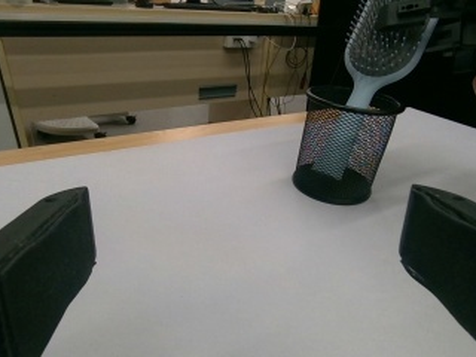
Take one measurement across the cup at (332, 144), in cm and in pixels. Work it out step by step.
True span ≈ 7.5 cm
Edges: (302, 139), (383, 153)
Span in the image = √((383 - 302)² + (153 - 139)²) = 82 px
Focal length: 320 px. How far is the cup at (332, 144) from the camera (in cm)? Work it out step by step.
Depth = focal length × true span / span in the image = 320 × 7.5 / 82 = 29.3 cm
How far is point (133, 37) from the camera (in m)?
1.296
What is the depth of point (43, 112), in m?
1.285
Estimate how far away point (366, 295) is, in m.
0.221
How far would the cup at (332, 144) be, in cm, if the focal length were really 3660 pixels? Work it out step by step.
Depth = focal length × true span / span in the image = 3660 × 7.5 / 82 = 334.8 cm
